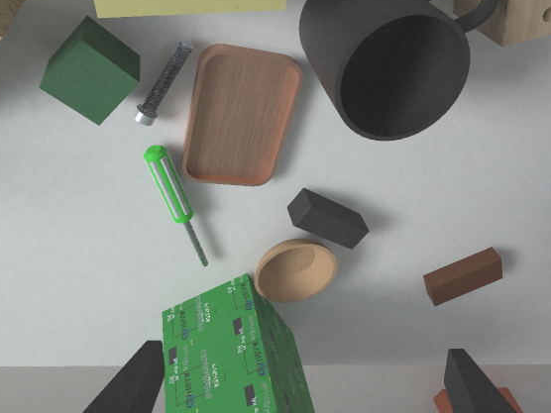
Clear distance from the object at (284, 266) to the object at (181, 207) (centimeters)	4 cm
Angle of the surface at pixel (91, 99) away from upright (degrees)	90 degrees
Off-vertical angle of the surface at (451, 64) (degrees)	0 degrees
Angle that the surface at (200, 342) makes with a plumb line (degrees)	0 degrees
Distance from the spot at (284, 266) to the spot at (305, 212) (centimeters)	9 cm
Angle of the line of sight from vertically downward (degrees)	43 degrees
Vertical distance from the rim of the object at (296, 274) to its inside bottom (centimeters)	2 cm
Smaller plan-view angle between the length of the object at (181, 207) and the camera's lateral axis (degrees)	78 degrees
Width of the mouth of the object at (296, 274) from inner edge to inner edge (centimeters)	7 cm
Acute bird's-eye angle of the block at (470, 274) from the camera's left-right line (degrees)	20 degrees
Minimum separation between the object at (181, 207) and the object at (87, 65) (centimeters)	5 cm
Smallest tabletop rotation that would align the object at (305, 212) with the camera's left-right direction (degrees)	36 degrees
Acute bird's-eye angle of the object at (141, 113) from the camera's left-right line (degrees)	55 degrees
